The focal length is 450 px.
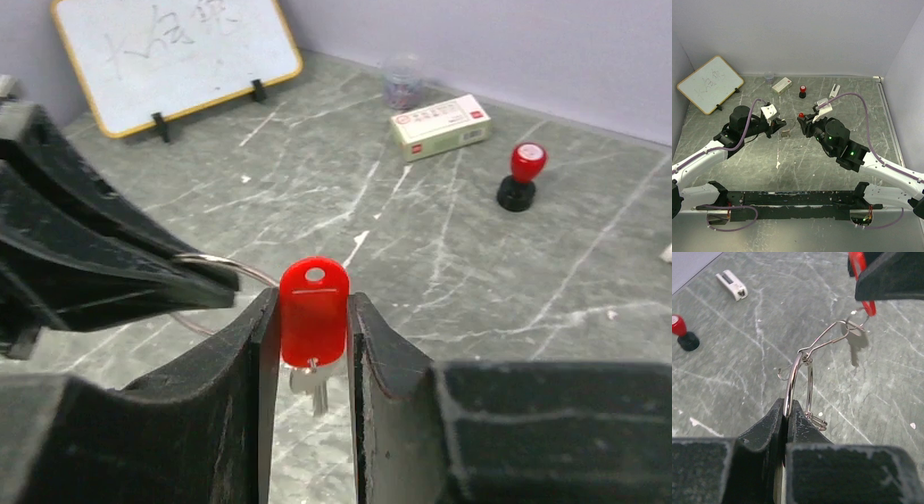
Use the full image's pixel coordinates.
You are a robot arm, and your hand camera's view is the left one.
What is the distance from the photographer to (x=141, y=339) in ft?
1.51

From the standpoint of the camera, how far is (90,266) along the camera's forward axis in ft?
0.57

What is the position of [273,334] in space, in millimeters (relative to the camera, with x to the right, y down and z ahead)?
(-18, 23, 126)

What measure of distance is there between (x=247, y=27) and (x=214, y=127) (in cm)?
15.8

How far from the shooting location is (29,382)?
34 millimetres

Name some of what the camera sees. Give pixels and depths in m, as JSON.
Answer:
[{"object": "red plastic-headed key", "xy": [313, 306], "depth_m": 0.143}]

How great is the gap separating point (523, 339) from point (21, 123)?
41.8 cm

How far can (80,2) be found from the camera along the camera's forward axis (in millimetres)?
607

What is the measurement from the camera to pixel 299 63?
0.66 meters

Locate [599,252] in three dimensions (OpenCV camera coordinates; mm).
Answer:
(280, 1, 472)

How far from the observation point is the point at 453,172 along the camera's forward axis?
1.815 feet

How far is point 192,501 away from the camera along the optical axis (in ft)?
0.21

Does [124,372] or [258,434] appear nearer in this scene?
[258,434]

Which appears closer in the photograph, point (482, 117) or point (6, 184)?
point (6, 184)

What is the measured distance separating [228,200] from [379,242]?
0.651ft

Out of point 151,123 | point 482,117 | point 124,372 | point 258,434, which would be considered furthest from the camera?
point 151,123

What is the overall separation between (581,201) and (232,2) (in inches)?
21.57

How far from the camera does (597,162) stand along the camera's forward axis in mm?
543
